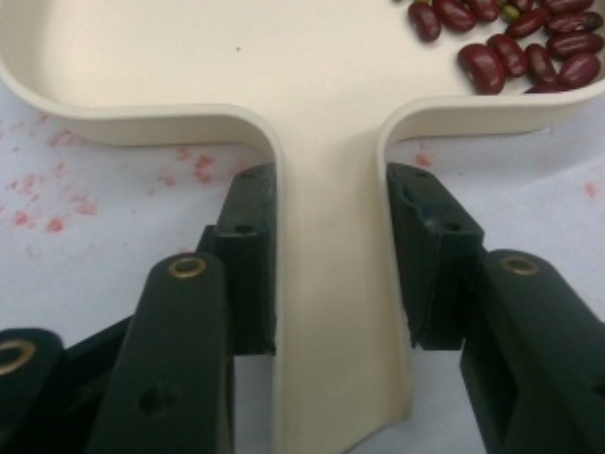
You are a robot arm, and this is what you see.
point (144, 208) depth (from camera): 121 millimetres
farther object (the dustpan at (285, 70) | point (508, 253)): The dustpan at (285, 70)
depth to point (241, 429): 94 millimetres
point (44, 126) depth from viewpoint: 129 millimetres
